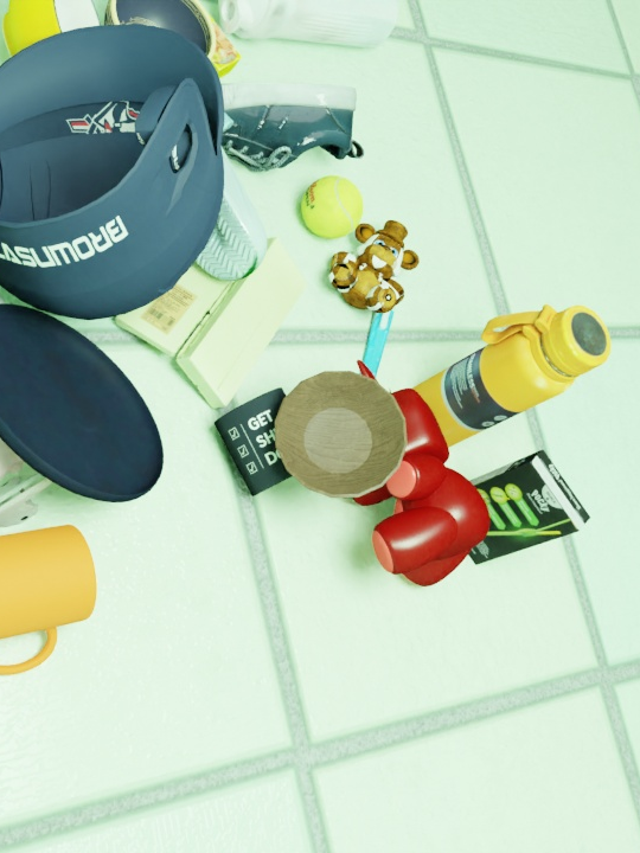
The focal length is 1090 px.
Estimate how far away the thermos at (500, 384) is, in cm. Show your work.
Edges: (427, 404), (602, 320)
Physical size across the view ≈ 19.1 cm
Size in the image = √((602 − 427)² + (404 − 320)²) = 194 px
Distance = focal length × physical size / size in the image = 1090 × 19.1 / 194 = 107.3 cm
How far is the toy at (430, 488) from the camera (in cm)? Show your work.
Edges: (392, 394), (479, 543)
Physical size across the view ≈ 16.6 cm
Size in the image = √((479 − 392)² + (543 − 394)²) = 173 px
Distance = focal length × physical size / size in the image = 1090 × 16.6 / 173 = 104.6 cm
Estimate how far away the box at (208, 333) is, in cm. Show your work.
Edges: (281, 242), (174, 364)
Physical size across the view ≈ 15.6 cm
Size in the image = √((281 − 174)² + (364 − 242)²) = 162 px
Distance = focal length × physical size / size in the image = 1090 × 15.6 / 162 = 105.0 cm
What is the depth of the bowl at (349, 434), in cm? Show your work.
Edges: (275, 434), (406, 434)
Physical size across the view ≈ 11.6 cm
Size in the image = 406 − 275 = 131 px
Distance = focal length × physical size / size in the image = 1090 × 11.6 / 131 = 96.5 cm
